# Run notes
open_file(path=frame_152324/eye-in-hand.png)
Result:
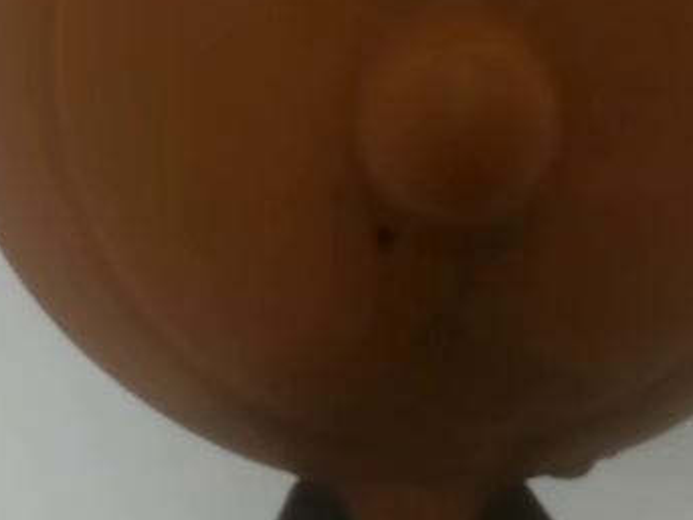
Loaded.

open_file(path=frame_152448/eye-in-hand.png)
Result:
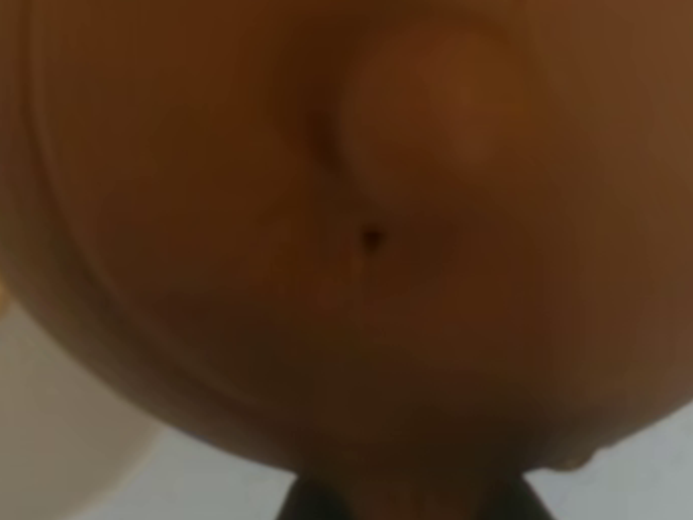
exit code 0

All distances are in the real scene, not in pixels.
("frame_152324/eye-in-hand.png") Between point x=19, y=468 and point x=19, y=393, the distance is 2.0 cm.
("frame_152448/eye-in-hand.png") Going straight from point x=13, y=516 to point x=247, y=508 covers 4.2 cm.
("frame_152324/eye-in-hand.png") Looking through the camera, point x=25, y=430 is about 27.1 cm away.
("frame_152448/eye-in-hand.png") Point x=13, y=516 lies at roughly 22.6 cm from the camera.
